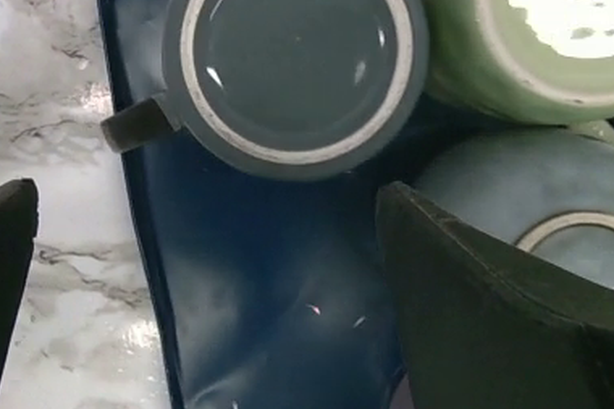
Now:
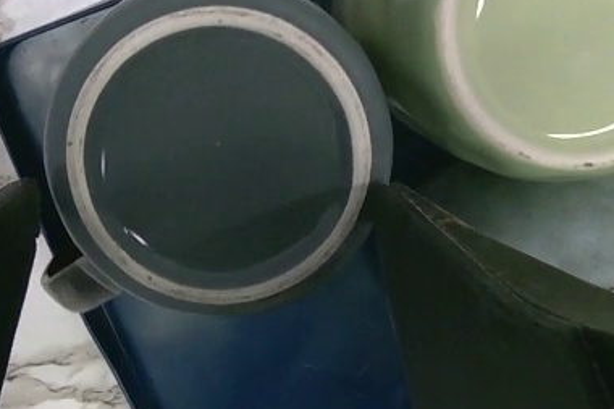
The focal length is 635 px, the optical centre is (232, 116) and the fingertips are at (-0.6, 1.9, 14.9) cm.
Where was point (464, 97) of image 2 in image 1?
[489, 31]
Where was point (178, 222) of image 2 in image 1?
[251, 86]
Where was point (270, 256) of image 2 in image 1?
[315, 128]
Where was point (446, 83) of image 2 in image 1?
[477, 18]
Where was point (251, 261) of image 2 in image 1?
[298, 127]
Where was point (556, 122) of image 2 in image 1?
[556, 63]
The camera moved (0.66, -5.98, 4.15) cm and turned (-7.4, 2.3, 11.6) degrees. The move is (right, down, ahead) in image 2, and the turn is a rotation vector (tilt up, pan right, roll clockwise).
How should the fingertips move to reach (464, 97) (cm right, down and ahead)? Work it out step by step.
Match in image 1: (489, 31)
Lens distortion: small
With the camera's turn undone = (489, 31) rotated by (7.4, -2.3, -11.6) degrees = (436, -101)
Disparity in y = -101 - 97 = -198 px
Pixels from centre = -101 - 116 = -217 px
Depth = (focal length * move down - pixels from centre * move ahead) / disparity = (635 * (-5.98) - (-217) * 4.15) / (-198) = (-3797.3 - (-900.55)) / (-198) = -2896.75 / (-198) = 14.6 cm
Right of the camera = (x - centre x) * depth / focal length = (464 - 232) * 14.6 / 635 = 5.3 cm
Down from the camera = (y - centre y) * depth / focal length = (97 - 116) * 14.6 / 635 = -0.4 cm
Offset = (right, down, depth) - fingertips = (5.3, -0.4, 14.6) - (-0.6, 1.9, 14.9) = (5.9, -2.3, -0.3) cm
Would the fingertips close on that exact spot? no
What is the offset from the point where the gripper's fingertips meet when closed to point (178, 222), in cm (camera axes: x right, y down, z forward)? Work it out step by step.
Match in image 1: (251, 86)
Lens distortion: small
With the camera's turn undone = (251, 86) rotated by (7.4, -2.3, -11.6) degrees = (211, 3)
Disparity in y = 3 - 222 = -219 px
Pixels from centre = 3 - 116 = -113 px
Depth = (focal length * move down - pixels from centre * move ahead) / disparity = (635 * (-5.98) - (-113) * 4.15) / (-219) = (-3797.3 - (-468.95)) / (-219) = -3328.35 / (-219) = 15.2 cm
Right of the camera = (x - centre x) * depth / focal length = (178 - 232) * 15.2 / 635 = -1.3 cm
Down from the camera = (y - centre y) * depth / focal length = (222 - 116) * 15.2 / 635 = 2.5 cm
Offset = (right, down, depth) - fingertips = (-1.3, 2.5, 15.2) - (-0.6, 1.9, 14.9) = (-0.7, 0.6, 0.3) cm
Would the fingertips close on that exact spot? yes
